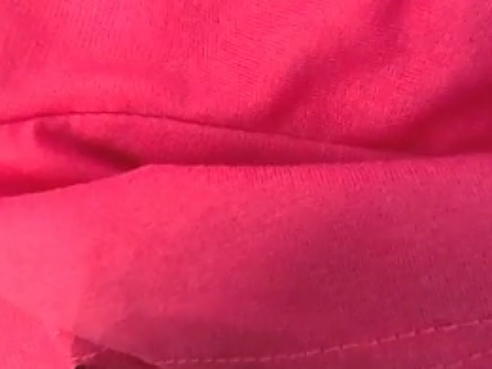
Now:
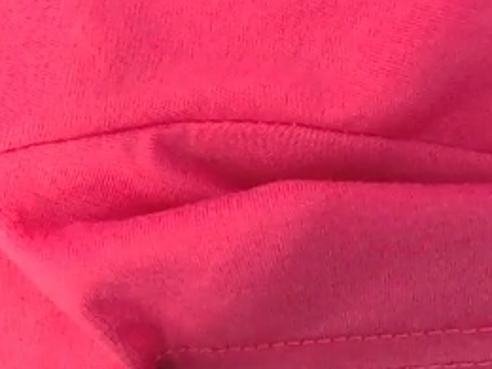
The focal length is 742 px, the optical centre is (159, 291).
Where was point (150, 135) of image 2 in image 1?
[35, 124]
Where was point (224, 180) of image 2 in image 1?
[102, 164]
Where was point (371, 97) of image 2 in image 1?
[222, 89]
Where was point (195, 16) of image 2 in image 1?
[69, 19]
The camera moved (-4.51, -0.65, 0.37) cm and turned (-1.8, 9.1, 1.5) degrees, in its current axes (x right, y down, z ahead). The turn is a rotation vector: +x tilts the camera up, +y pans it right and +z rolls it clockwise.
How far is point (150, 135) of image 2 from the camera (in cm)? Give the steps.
Same point in image 1: (35, 124)
Lens distortion: small
Without the rotation = (35, 124) rotated by (1.8, -9.1, -1.5) degrees = (-97, 97)
Disparity in x = -97 − 150 = -247 px
Pixels from centre = -97 − 159 = -256 px
Depth = (focal length × move right − pixels from centre × move ahead) ÷ disparity = (742 × (-4.51) − (-256) × 0.37) ÷ (-247) = (-3346.42 − (-94.72)) ÷ (-247) = -3251.7 ÷ (-247) = 13.2 cm
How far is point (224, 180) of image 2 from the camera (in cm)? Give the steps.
Same point in image 1: (102, 164)
Lens distortion: small
Without the rotation = (102, 164) rotated by (1.8, -9.1, -1.5) degrees = (-24, 139)
Disparity in x = -24 − 224 = -248 px
Pixels from centre = -24 − 159 = -183 px
Depth = (focal length × move right − pixels from centre × move ahead) ÷ disparity = (742 × (-4.51) − (-183) × 0.37) ÷ (-248) = (-3346.42 − (-67.71)) ÷ (-248) = -3278.71 ÷ (-248) = 13.2 cm
